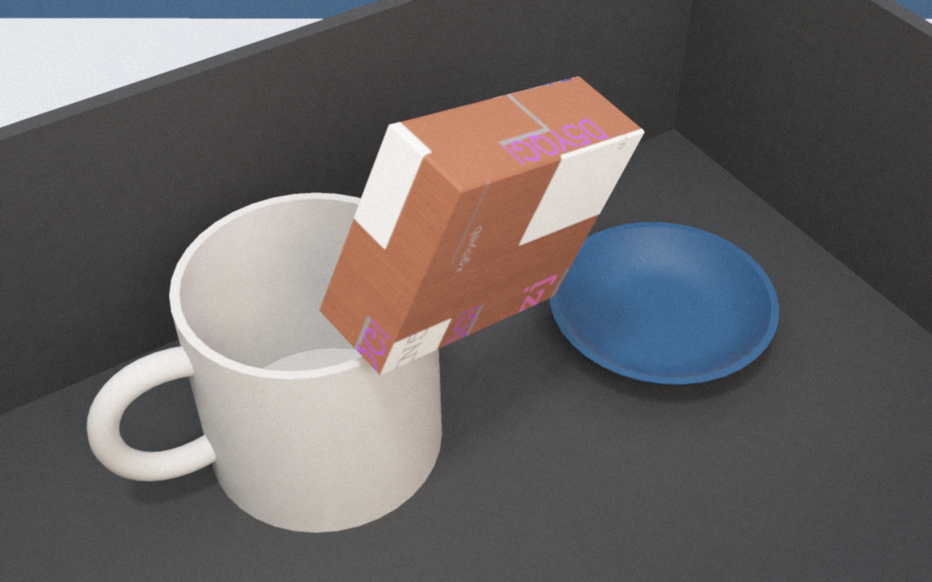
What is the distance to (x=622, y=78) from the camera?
0.531 m

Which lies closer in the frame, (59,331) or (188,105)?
(188,105)

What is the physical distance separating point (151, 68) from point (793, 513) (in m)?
0.395

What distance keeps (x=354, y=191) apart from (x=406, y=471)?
0.127 m

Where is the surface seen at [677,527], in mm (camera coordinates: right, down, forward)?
(74, 82, 414)

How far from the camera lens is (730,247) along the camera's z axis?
489mm

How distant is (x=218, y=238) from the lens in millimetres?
406

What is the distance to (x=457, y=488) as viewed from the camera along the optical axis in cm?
42.7

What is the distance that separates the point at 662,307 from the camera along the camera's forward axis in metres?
0.484

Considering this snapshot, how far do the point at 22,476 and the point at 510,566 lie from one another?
18.0 centimetres

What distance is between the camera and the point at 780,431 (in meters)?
0.443

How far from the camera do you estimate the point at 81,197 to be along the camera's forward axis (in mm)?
412

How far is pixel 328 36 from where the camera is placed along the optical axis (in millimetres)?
428

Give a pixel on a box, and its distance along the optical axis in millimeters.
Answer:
[474,217], 316 millimeters

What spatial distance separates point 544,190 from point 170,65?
34.8cm

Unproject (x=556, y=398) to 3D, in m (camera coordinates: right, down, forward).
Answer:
(0.035, 0.041, 0.456)

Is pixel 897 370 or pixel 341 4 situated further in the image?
pixel 341 4

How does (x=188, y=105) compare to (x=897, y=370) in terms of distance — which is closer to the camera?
(x=188, y=105)
